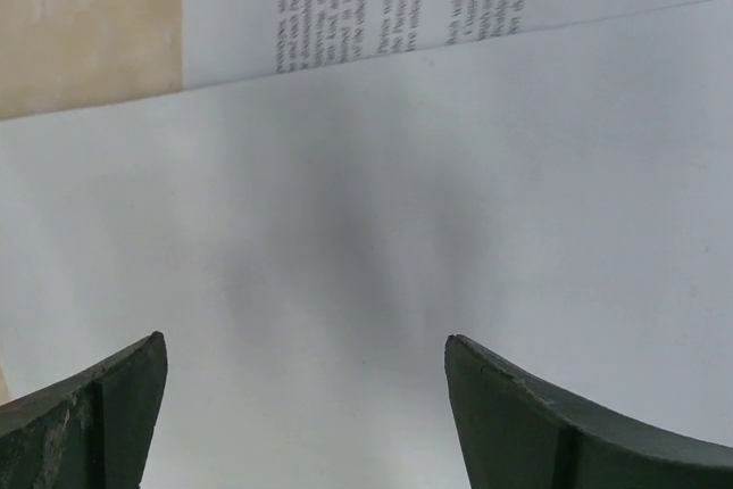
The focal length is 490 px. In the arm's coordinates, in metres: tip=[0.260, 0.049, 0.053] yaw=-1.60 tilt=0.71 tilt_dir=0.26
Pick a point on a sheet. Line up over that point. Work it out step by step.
Sheet: pixel (502, 190)
Where the gripper would land: (330, 311)
Offset right in the image ~ 0.059 m
Offset up in the image ~ 0.046 m
Image right, in the arm's axes = (cos(yaw), sin(yaw)) = (cos(-1.60), sin(-1.60)) = (-0.029, -1.000)
Image up, in the arm's axes = (-sin(yaw), cos(yaw)) = (1.000, -0.029)
Move = offset right * image right + offset up * image up = 0.059 * (-0.029, -1.000) + 0.046 * (1.000, -0.029) = (0.044, -0.060) m
Target = tip + move = (0.260, 0.049) + (0.044, -0.060) = (0.304, -0.011) m
Length of the move = sqrt(0.044**2 + (-0.060)**2) = 0.074 m
Lined up before moving (within 0.02 m)? 0.074 >= 0.02, so no
